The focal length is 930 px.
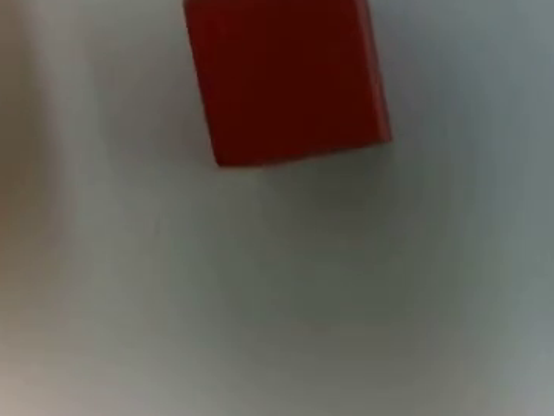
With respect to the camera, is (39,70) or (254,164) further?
(39,70)

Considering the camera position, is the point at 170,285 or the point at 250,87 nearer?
the point at 250,87

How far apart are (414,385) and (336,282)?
0.044 metres

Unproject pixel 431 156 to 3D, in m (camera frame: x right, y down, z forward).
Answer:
(0.051, -0.017, 0.311)

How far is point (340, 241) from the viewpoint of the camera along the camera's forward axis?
1.043 feet

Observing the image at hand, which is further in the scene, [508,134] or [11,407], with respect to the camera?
[11,407]

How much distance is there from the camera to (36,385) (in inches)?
13.48

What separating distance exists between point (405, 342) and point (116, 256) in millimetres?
106

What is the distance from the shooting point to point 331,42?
0.871 ft

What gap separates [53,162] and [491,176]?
15.2cm

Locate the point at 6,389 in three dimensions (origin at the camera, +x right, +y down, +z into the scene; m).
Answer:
(-0.097, 0.066, 0.345)

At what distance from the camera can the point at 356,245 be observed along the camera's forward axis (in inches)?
12.48

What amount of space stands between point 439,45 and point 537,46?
3.2 cm

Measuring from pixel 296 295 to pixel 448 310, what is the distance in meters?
0.052

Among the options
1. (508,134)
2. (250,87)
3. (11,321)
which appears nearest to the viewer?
(250,87)

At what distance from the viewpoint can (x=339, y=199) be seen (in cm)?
31.8

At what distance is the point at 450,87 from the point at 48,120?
14.0 centimetres

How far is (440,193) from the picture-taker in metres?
0.311

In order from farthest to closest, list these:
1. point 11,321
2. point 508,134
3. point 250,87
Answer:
1. point 11,321
2. point 508,134
3. point 250,87

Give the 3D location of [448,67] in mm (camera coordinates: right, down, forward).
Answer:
(56, -46, 309)

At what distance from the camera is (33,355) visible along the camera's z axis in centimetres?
34.2

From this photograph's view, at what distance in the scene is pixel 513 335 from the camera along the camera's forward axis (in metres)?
0.307

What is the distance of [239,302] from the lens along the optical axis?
326 mm
